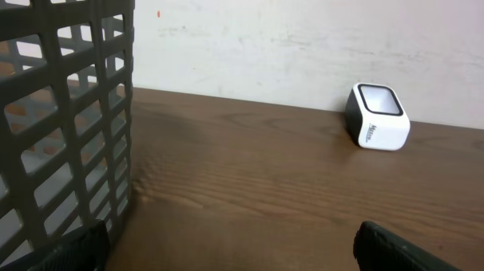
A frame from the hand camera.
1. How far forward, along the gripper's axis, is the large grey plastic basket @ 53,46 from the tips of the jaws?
56 mm
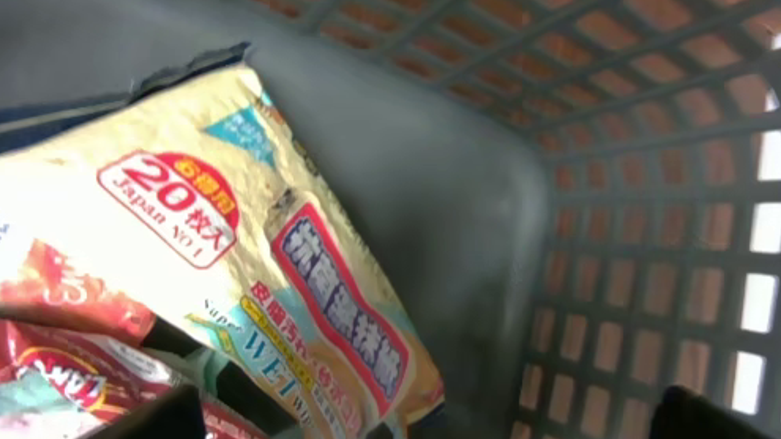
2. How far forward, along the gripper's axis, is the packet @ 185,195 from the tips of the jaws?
72 mm
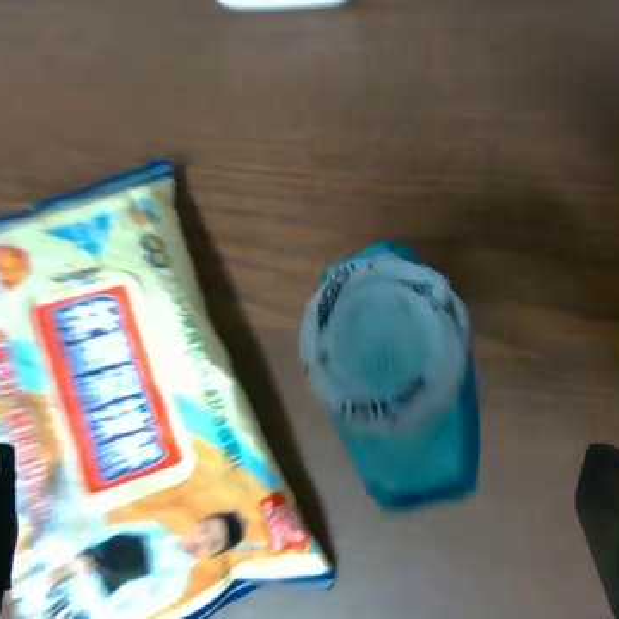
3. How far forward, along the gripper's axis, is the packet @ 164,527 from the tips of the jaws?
97 mm
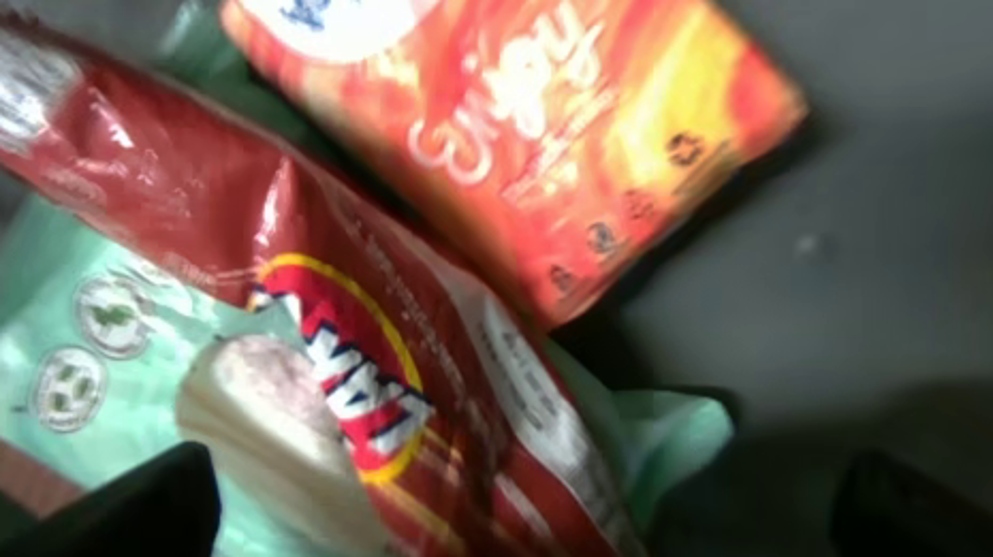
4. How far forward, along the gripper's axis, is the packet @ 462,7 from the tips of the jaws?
34 mm
